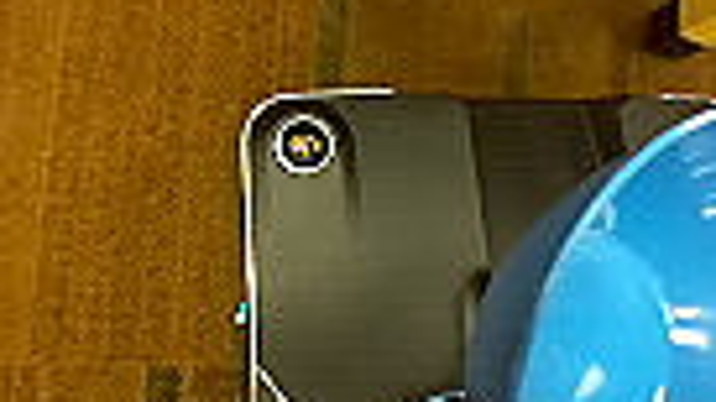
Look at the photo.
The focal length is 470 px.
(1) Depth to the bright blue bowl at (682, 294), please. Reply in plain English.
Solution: The distance from the camera to the bright blue bowl at (682, 294) is 16 cm.
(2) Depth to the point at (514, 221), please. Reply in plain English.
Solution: The distance from the camera to the point at (514, 221) is 51 cm.
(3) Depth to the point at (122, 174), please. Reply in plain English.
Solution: The distance from the camera to the point at (122, 174) is 69 cm.
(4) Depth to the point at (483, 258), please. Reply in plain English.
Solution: The distance from the camera to the point at (483, 258) is 46 cm.
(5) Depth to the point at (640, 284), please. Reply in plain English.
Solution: The distance from the camera to the point at (640, 284) is 16 cm.
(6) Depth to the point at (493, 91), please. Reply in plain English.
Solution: The distance from the camera to the point at (493, 91) is 82 cm.
